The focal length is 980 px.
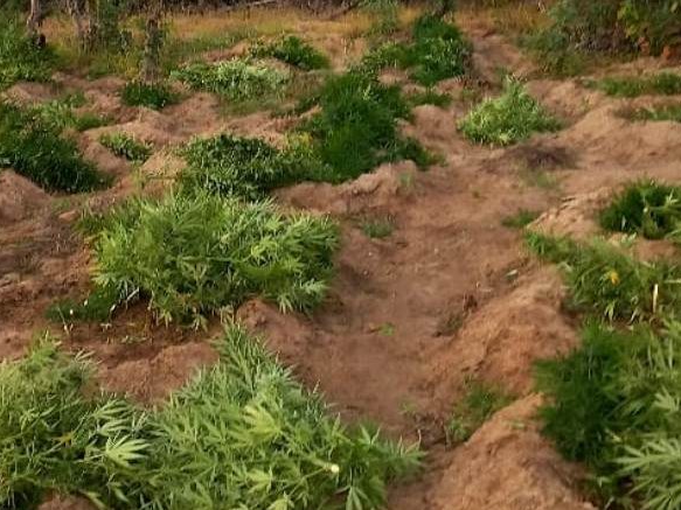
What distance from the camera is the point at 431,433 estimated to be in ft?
14.3

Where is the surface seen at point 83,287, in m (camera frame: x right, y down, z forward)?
(-1.45, 0.18, 5.54)

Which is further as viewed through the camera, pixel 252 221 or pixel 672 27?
pixel 672 27

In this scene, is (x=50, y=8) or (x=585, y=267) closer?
(x=585, y=267)

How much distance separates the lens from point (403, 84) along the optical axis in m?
9.20

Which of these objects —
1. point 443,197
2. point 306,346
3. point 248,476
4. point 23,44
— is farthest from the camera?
point 23,44

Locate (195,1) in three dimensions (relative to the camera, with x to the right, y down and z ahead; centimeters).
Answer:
(-205, -359, 1391)

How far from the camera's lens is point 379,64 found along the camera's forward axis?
381 inches

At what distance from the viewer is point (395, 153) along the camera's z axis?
296 inches

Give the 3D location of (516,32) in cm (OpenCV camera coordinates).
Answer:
(193, -244, 1075)

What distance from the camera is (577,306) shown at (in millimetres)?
4897

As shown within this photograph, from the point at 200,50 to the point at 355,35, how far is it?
1731 millimetres

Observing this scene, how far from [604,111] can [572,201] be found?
226cm

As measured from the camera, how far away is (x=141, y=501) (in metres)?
3.88

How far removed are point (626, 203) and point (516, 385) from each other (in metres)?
1.68

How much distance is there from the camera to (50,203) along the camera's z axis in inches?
271

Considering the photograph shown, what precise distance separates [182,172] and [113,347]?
2.07 meters

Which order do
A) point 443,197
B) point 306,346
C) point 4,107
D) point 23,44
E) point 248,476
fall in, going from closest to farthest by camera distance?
point 248,476 → point 306,346 → point 443,197 → point 4,107 → point 23,44

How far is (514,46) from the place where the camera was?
10.4 metres

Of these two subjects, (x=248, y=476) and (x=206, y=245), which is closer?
(x=248, y=476)

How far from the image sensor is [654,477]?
11.8 feet

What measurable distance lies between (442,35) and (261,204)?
480cm

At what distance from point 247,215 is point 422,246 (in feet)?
3.95
